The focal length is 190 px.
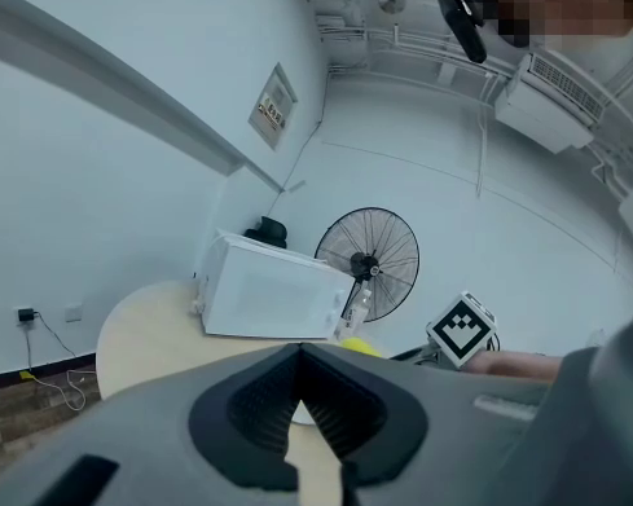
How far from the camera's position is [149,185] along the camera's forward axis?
766mm

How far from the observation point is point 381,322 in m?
1.719

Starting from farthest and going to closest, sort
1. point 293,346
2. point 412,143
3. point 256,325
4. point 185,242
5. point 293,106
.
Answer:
point 412,143
point 293,106
point 185,242
point 256,325
point 293,346

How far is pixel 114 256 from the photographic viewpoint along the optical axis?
68.7cm

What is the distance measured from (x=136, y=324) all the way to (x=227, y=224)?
111.6 cm

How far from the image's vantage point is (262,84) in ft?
3.376

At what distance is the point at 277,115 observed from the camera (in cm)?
135.6

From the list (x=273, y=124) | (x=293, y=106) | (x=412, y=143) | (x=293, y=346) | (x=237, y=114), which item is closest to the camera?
(x=293, y=346)

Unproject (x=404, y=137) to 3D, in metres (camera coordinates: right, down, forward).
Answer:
(0.901, -1.139, 1.735)

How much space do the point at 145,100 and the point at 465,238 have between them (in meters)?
2.451

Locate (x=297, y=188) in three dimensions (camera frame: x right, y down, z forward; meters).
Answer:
(-0.188, -0.656, 1.910)

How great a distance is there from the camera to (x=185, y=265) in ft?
3.880

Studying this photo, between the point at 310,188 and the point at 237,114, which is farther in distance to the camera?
the point at 310,188

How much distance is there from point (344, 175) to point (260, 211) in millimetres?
880

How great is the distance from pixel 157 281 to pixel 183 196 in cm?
56.7

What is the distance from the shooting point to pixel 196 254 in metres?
1.243

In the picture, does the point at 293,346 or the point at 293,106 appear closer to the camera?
the point at 293,346

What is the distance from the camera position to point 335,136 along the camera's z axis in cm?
187.0

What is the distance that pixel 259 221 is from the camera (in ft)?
5.570

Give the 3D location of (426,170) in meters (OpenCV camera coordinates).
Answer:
(1.061, -0.778, 1.689)

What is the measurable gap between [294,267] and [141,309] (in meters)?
0.450

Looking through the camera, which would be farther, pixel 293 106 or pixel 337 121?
pixel 337 121

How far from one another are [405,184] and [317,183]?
838 millimetres
